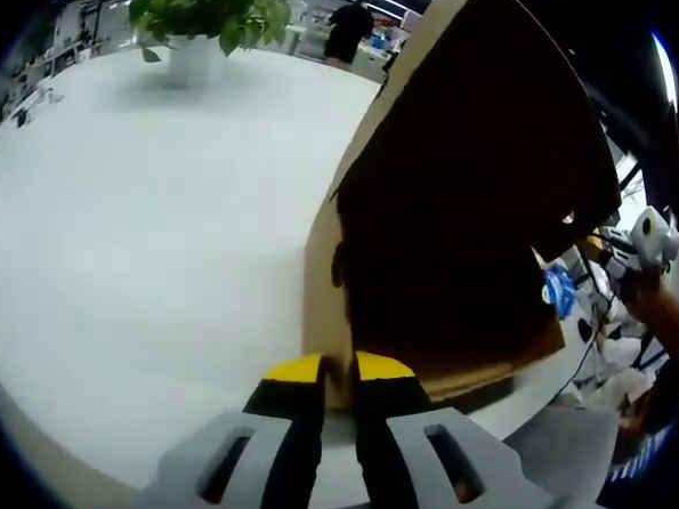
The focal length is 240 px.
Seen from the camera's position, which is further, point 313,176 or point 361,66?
point 361,66

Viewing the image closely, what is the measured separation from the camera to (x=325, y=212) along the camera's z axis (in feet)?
0.540

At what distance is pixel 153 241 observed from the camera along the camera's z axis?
173 mm

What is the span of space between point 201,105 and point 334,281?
1.374 ft

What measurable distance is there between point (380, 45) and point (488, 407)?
5119 mm

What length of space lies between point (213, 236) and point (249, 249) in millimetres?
37

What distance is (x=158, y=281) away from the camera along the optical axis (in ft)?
0.519

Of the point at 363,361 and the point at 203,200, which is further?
the point at 203,200

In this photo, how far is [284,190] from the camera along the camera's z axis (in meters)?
0.270

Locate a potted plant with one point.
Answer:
(200, 27)

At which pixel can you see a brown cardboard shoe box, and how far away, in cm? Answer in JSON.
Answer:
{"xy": [322, 261], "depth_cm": 15.5}

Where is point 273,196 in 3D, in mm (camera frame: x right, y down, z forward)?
(-74, -64, 258)

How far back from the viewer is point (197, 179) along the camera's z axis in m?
0.230

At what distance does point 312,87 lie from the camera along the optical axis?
20.68 inches

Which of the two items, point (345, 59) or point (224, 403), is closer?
point (224, 403)

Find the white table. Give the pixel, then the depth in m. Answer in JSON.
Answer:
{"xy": [137, 227], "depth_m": 0.172}

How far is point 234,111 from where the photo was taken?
33.7 centimetres

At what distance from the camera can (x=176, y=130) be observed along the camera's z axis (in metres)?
0.262

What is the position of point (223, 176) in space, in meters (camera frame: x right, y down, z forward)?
(-0.136, -0.091, 0.247)

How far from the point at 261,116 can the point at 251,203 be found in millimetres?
219
